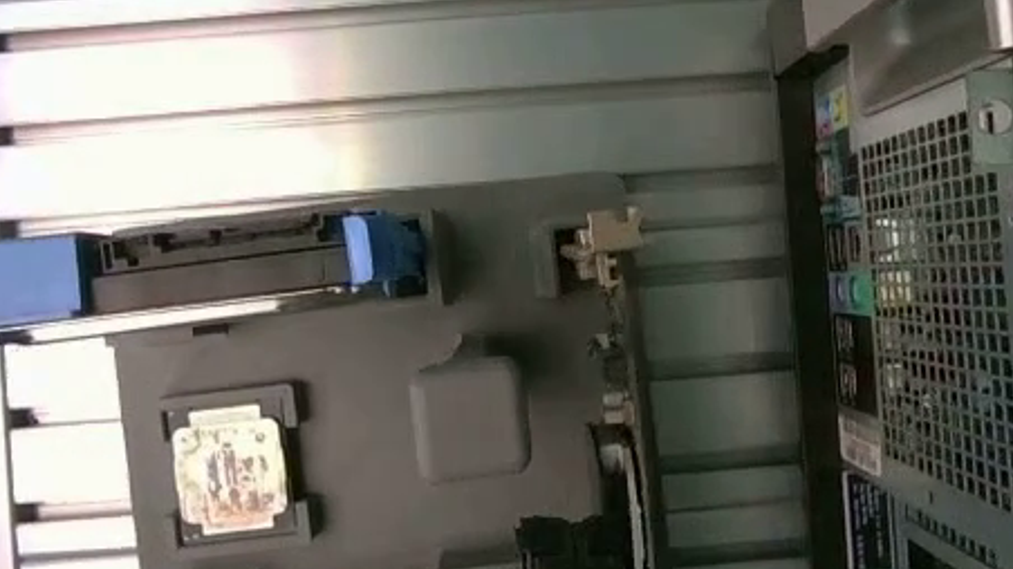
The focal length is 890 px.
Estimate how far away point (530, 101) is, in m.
0.374
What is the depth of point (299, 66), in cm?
37.2
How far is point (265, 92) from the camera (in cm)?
37.1
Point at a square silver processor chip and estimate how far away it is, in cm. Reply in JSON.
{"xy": [229, 462], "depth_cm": 34.7}
